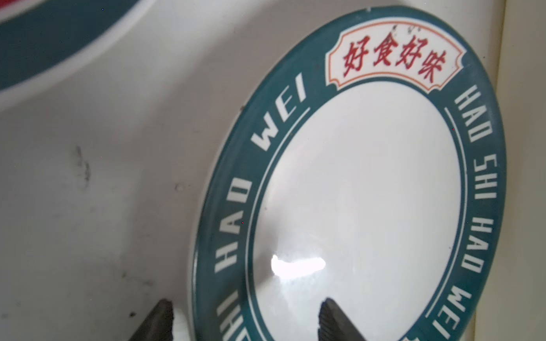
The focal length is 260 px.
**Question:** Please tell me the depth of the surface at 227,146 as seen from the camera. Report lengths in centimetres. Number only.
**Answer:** 7.9

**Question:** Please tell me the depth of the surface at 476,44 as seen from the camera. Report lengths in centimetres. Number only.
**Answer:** 16.2

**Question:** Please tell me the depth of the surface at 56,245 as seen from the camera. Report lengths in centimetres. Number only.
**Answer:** 7.5

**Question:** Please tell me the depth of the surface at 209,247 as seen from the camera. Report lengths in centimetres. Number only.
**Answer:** 8.2

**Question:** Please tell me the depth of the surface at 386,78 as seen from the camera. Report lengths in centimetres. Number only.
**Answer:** 11.9

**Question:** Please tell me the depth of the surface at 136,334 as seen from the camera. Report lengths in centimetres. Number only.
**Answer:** 7.4

